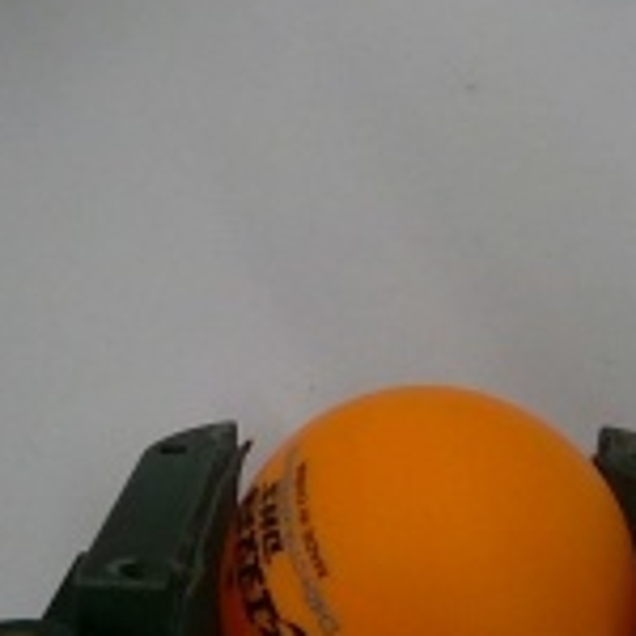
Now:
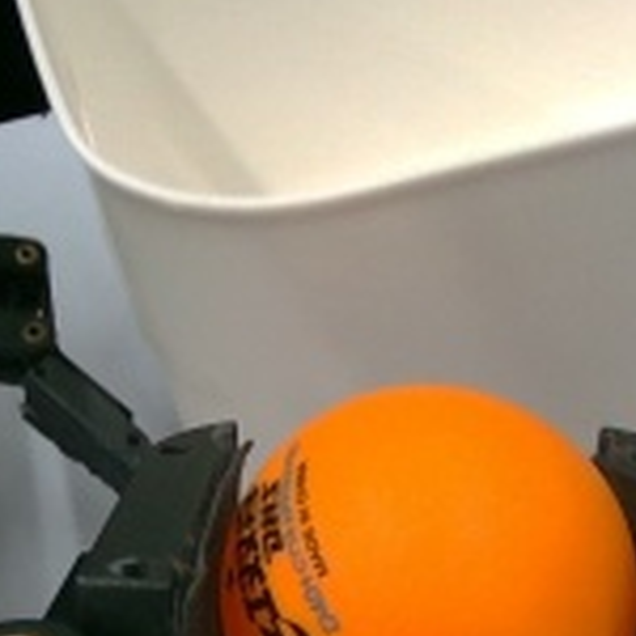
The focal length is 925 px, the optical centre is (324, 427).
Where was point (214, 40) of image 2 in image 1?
out of view
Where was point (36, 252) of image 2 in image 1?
out of view
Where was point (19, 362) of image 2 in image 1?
out of view
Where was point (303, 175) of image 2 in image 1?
out of view
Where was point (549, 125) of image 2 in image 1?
out of view
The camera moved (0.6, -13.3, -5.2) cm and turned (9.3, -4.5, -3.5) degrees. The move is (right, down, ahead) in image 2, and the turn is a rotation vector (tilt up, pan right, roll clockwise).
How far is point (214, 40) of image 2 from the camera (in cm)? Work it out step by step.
In image 1: out of view, so can't triangulate
Depth ≈ 28.8 cm
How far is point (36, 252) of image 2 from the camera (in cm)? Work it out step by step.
In image 1: out of view, so can't triangulate
Depth ≈ 22.5 cm
